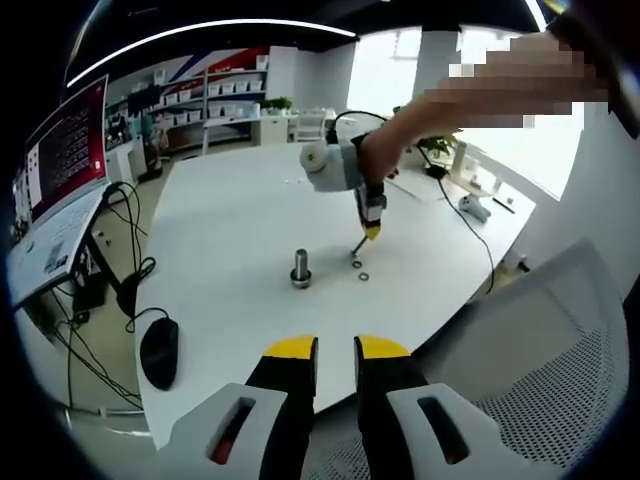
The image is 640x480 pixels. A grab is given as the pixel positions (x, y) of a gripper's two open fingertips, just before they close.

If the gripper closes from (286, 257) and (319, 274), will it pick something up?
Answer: Yes

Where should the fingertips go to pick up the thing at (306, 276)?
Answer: [[289, 259], [313, 275]]

